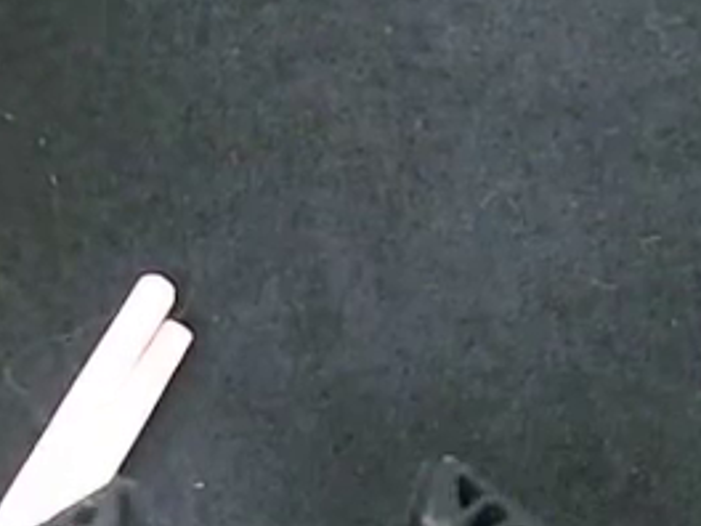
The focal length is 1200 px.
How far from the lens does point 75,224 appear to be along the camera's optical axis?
171mm

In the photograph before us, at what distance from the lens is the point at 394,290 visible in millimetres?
171

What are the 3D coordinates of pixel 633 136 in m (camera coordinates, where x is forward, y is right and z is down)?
(0.180, 0.040, -0.018)

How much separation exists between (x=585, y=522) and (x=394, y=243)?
1.82 inches

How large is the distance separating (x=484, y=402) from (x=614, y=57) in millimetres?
55

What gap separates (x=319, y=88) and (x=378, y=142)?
0.038 ft

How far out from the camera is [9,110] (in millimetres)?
175

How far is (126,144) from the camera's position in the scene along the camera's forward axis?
17.4 centimetres

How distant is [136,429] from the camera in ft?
0.532

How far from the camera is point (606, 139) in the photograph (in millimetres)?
179

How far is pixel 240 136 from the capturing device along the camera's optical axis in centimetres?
17.6

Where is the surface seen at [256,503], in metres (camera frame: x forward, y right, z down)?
(0.162, -0.013, 0.033)

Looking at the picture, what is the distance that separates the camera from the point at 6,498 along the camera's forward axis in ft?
0.520

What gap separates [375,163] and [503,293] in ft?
0.085

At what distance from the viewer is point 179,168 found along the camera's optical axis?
0.174m

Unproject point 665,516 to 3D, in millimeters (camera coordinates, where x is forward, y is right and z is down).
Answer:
(165, 42, 34)

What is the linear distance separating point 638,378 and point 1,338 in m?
0.089
